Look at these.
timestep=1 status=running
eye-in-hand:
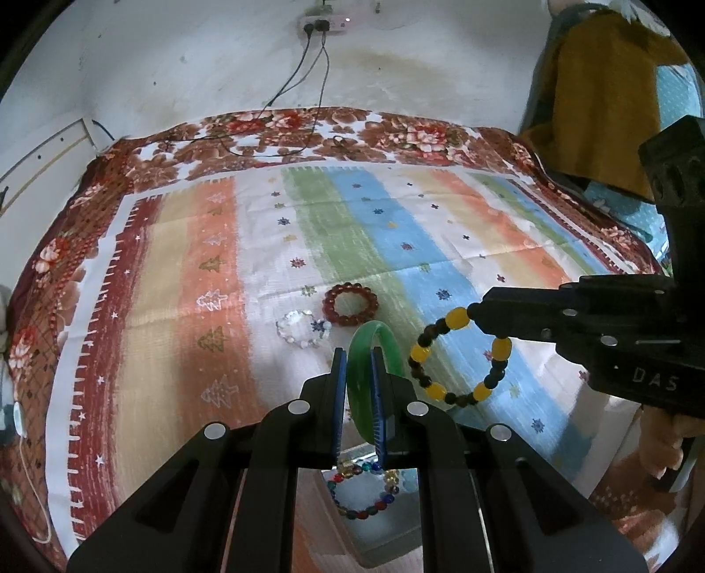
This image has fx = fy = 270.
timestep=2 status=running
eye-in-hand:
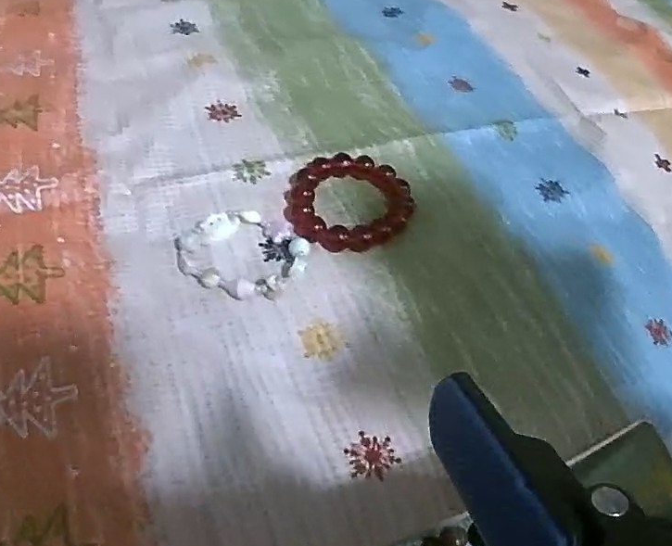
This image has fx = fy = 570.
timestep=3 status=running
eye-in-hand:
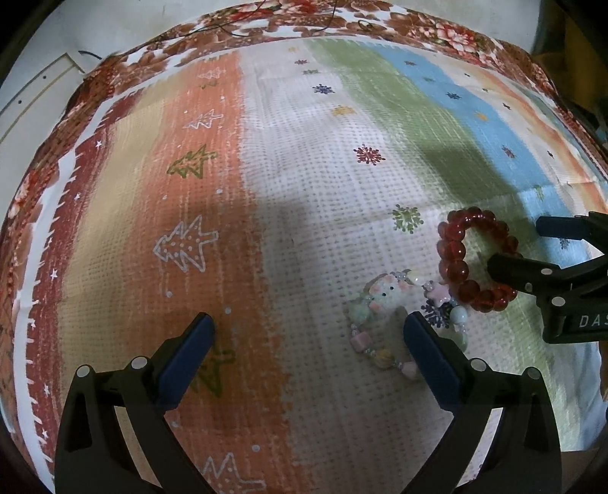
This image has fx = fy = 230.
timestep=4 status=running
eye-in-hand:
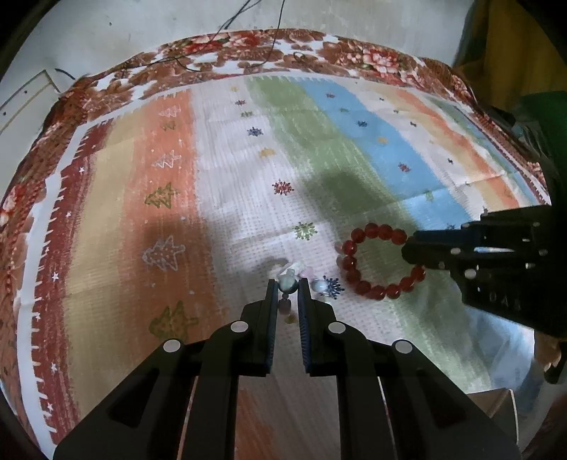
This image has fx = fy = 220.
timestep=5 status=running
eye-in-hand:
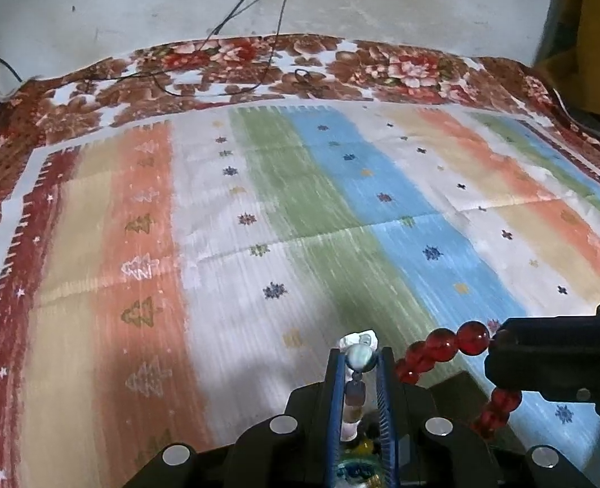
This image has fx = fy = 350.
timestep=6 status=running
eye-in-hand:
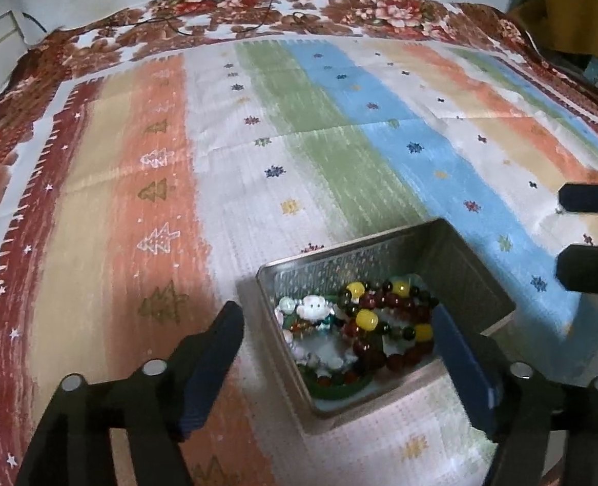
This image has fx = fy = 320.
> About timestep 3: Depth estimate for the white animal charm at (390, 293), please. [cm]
11.2 cm
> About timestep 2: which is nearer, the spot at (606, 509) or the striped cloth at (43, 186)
The spot at (606, 509)
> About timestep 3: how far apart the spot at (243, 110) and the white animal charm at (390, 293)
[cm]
19.9 cm
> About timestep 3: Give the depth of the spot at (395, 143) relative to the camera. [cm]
16.5 cm
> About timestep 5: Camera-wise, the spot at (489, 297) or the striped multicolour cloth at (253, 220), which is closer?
The spot at (489, 297)
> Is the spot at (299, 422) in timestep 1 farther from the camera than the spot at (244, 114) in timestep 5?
Nope
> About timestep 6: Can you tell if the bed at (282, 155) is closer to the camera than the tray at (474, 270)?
Nope
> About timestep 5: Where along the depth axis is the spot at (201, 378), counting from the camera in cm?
25.6 cm
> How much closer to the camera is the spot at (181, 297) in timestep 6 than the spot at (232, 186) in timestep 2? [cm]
7.9 cm
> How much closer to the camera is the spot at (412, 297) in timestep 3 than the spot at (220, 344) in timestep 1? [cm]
17.4 cm
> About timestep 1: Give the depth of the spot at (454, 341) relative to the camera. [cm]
33.4 cm
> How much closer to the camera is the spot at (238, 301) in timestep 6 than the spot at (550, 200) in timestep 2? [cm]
11.7 cm
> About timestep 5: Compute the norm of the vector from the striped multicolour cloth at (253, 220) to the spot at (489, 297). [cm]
28.8 cm
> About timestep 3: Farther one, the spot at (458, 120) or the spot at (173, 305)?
The spot at (458, 120)
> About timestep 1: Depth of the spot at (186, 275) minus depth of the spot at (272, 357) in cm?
5.9 cm
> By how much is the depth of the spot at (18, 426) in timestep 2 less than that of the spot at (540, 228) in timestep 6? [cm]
9.7 cm
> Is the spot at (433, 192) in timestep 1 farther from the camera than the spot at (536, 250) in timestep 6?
Yep
